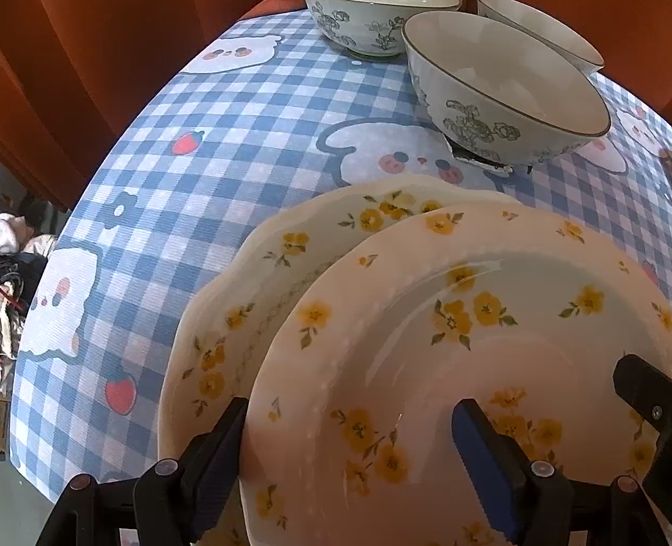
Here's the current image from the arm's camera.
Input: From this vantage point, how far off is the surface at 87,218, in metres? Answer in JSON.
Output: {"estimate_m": 0.176}
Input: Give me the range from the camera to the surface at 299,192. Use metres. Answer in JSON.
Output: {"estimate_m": 0.176}
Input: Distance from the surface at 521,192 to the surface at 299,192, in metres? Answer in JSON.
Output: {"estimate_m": 0.138}
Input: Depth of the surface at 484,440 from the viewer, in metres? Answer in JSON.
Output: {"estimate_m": 0.079}
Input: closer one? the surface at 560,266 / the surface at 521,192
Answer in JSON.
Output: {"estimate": "surface at 560,266"}
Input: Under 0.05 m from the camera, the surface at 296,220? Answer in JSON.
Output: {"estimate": false}
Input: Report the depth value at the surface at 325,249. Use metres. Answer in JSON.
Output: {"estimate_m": 0.135}
